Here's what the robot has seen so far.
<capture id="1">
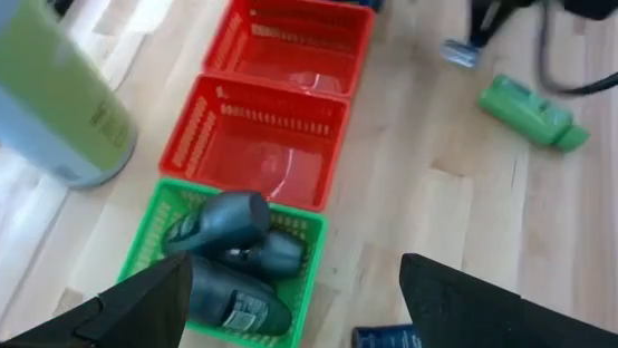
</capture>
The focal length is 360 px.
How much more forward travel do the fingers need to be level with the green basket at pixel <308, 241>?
Approximately 7.3 inches.
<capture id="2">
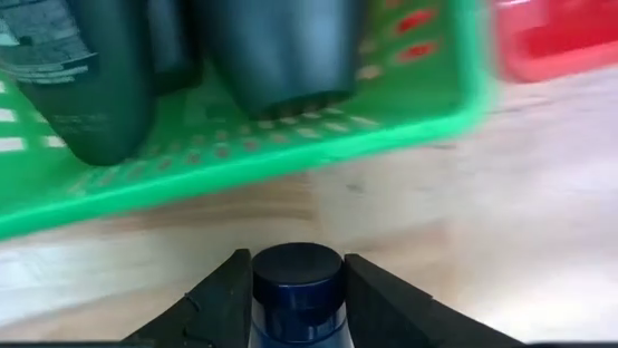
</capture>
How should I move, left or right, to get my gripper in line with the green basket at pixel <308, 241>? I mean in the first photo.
Right.
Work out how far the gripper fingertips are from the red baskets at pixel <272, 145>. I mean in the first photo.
Approximately 11.2 inches.
